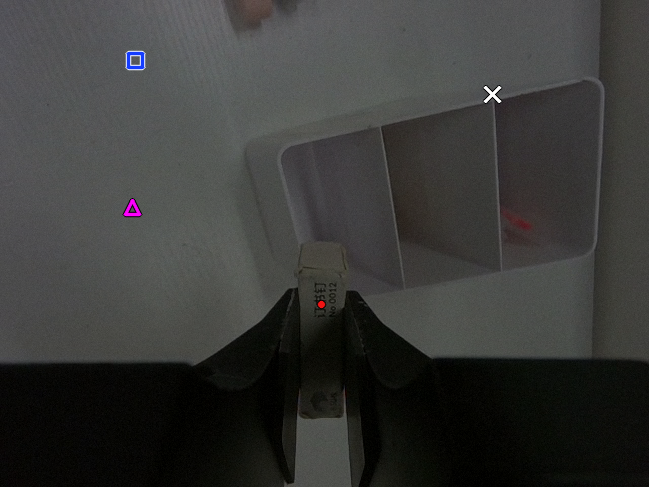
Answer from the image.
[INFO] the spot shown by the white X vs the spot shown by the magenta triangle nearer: The spot shown by the white X.
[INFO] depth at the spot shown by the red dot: 0.126 meters.
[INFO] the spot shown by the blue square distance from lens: 0.219 meters.
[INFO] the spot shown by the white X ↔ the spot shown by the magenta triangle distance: 0.208 meters.
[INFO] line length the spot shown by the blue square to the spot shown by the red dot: 0.184 meters.
